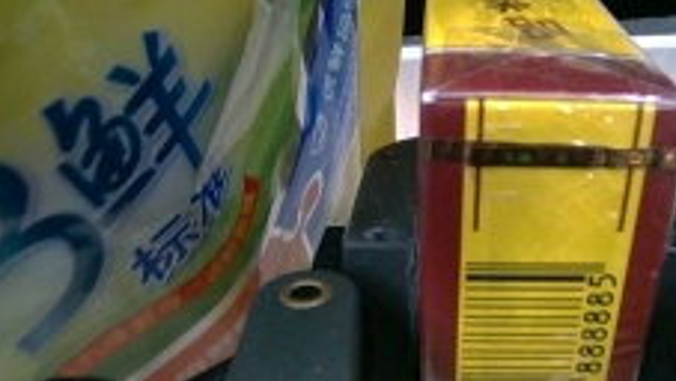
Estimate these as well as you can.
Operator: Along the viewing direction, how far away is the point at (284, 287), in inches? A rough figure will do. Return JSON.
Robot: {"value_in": 3}
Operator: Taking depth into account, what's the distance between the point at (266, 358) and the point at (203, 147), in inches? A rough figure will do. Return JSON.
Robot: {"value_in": 1}
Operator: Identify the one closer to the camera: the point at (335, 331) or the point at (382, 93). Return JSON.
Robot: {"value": "point at (335, 331)"}
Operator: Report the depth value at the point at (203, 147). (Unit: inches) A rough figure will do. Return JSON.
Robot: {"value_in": 3}
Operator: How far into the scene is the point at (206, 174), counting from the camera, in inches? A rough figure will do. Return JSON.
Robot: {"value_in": 3}
